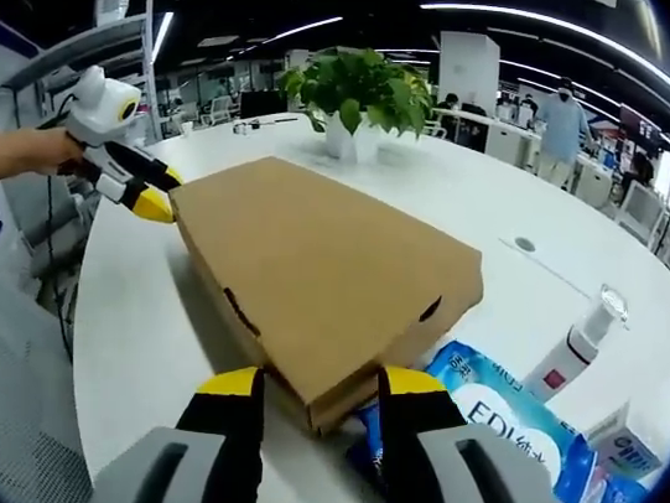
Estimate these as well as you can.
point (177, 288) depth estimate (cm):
25.8
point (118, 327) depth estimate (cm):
20.2
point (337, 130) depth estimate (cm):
57.7
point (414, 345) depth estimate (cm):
12.9
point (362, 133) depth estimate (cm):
57.9
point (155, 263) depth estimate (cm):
29.3
